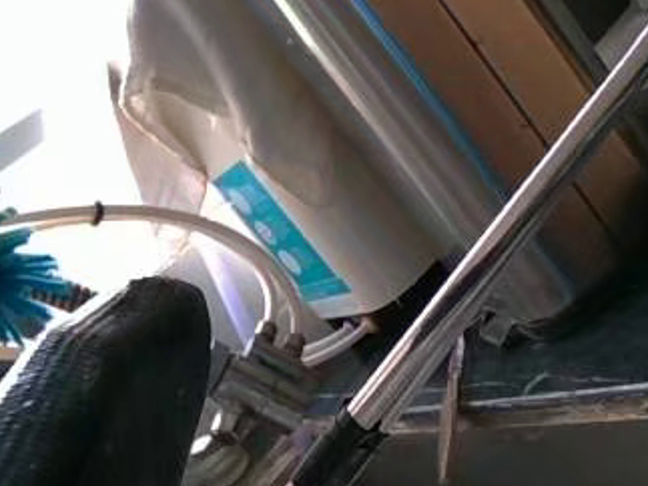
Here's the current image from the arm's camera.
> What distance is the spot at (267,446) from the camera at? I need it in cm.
50.8 centimetres
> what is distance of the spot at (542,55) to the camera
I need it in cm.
35.3 centimetres
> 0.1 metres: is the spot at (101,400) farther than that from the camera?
no
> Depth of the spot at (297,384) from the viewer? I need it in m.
0.377 metres
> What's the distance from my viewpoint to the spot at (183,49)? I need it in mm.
448 millimetres
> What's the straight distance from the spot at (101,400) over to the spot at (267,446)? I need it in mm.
453 millimetres
